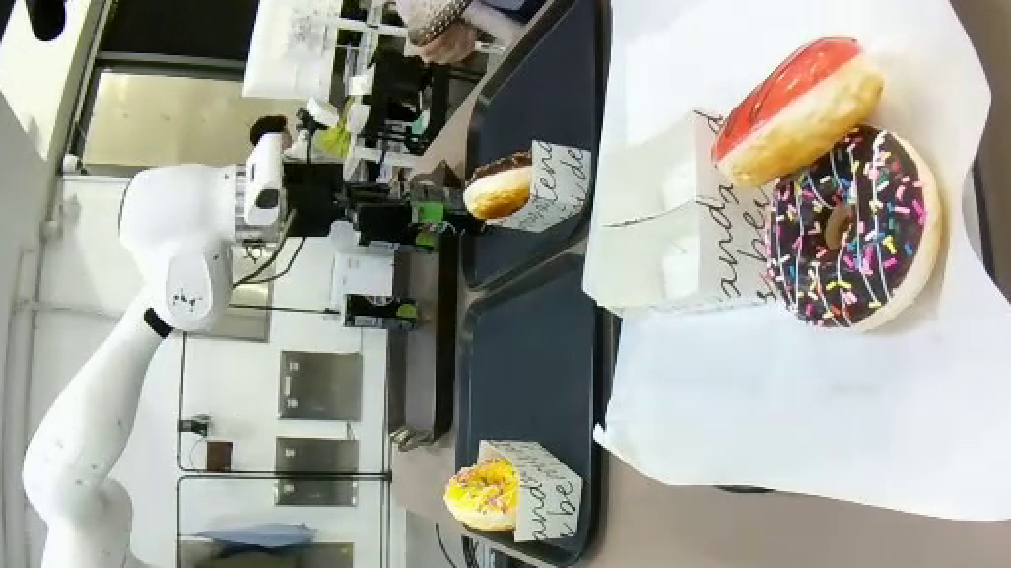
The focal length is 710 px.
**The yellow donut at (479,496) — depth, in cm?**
59.6

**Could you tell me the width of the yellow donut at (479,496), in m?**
0.058

